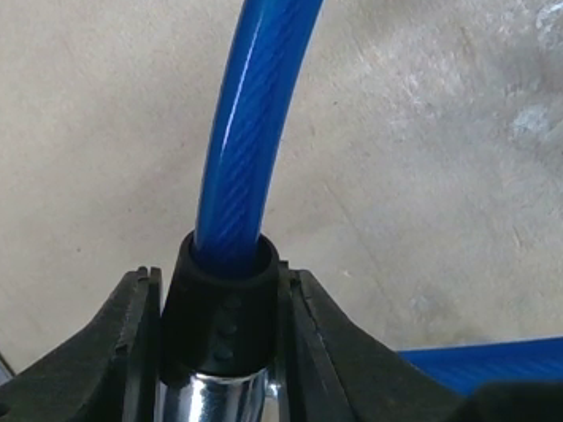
the depth at the point at (186,345)? (Unit: cm) Number only. 13.3
the depth at the point at (522,354)? (Unit: cm) Number only. 16.3
the depth at the point at (132,111)? (Unit: cm) Number only. 23.8
the depth at the point at (241,276)? (Unit: cm) Number only. 12.9
the depth at the point at (186,402)? (Unit: cm) Number only. 14.1
